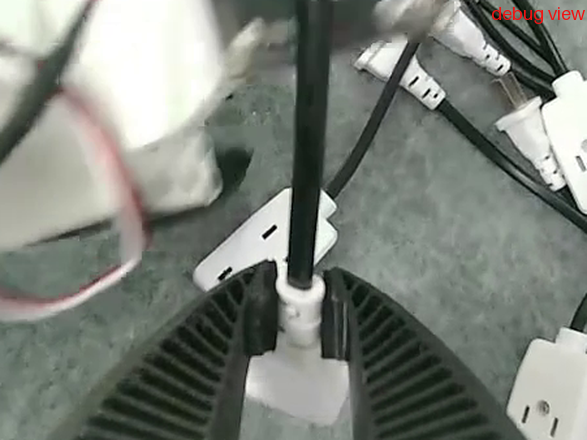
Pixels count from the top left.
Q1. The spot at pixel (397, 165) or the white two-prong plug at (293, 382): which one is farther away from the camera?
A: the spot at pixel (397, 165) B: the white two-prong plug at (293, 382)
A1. A

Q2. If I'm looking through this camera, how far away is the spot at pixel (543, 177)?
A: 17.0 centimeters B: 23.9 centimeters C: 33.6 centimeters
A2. B

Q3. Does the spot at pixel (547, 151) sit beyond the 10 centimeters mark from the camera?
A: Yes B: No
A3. A

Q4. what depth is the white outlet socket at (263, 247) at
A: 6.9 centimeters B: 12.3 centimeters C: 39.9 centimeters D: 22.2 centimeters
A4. D

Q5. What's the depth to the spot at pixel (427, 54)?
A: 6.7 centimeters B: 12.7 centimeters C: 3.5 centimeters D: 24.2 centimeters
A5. D

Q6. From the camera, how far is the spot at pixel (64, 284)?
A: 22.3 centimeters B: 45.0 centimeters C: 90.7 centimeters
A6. A

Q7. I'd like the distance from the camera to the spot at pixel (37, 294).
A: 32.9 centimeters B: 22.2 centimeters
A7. B

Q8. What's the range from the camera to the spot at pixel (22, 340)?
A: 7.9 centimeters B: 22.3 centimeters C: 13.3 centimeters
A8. B

